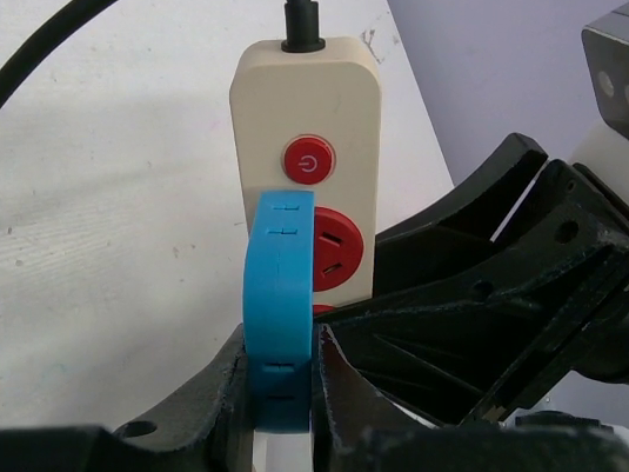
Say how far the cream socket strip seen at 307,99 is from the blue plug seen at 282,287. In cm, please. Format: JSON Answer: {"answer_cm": 5.9}
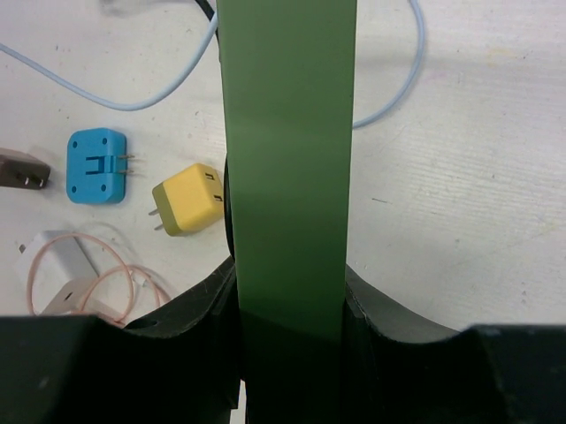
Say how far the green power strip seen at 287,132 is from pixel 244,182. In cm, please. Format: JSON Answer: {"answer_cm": 1.5}
